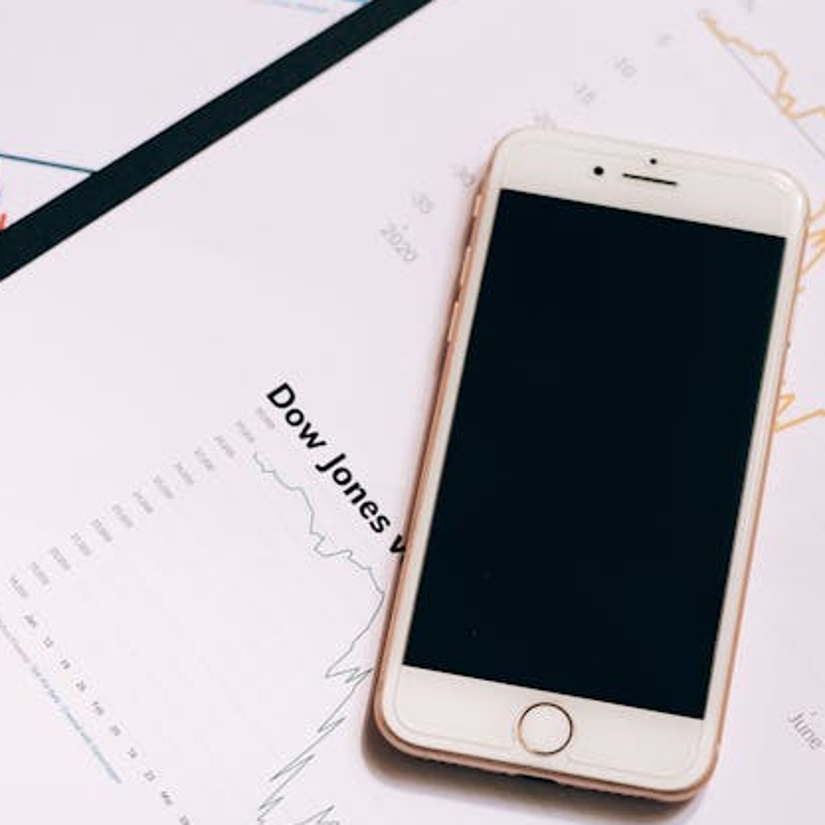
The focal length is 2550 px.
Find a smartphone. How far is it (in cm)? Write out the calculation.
Location: (592, 465)
Edges: (531, 770), (655, 149)
Span in pixels = sqrt((655 - 531)**2 + (770 - 149)**2) = 633 px
Physical span ~ 13.3 cm
Distance = focal length * physical span / span in pixels = 2550 * 13.3 / 633 = 53.6 cm
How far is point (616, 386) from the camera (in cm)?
53.7
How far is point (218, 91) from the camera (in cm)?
55.9
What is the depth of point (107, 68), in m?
0.560
